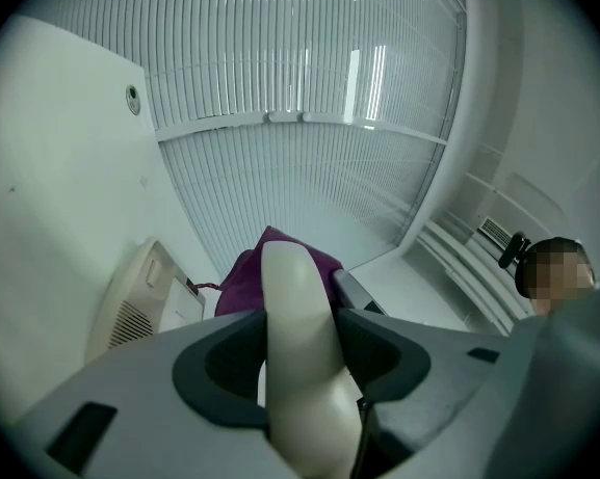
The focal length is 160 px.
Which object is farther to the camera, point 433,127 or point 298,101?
point 433,127

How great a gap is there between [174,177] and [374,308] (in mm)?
596

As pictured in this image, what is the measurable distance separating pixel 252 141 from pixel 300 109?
0.184 meters

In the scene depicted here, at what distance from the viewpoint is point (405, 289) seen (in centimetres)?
131.0

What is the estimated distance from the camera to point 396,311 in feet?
3.713

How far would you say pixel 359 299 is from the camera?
15.5 centimetres

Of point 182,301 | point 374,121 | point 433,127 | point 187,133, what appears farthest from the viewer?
point 433,127

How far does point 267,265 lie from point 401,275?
1.739m

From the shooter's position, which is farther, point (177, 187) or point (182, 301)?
point (177, 187)

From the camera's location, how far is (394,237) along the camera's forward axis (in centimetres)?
131.9

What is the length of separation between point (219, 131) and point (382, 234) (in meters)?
1.228

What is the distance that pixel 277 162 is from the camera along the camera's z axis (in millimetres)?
510

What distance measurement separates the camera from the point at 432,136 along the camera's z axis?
67.5 cm

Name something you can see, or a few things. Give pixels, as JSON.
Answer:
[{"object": "cream handset", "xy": [154, 292]}]

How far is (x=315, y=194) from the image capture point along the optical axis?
665 millimetres

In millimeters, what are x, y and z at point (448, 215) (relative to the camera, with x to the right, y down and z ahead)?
(1848, -284, 1481)

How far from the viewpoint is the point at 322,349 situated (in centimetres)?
8.2

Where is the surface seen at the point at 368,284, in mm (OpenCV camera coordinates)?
(611, 405, 1307)
